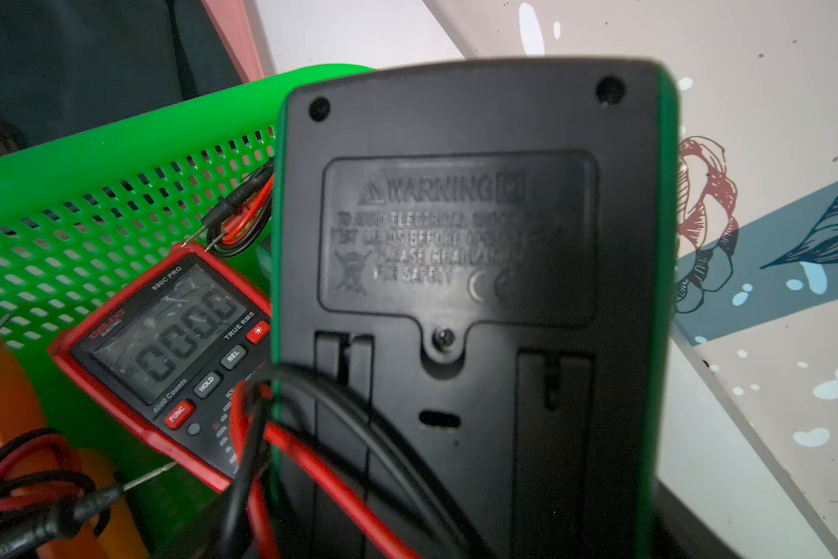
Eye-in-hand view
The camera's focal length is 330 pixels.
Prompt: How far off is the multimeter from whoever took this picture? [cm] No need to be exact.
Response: 6 cm

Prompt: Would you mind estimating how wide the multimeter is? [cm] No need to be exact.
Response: 8 cm

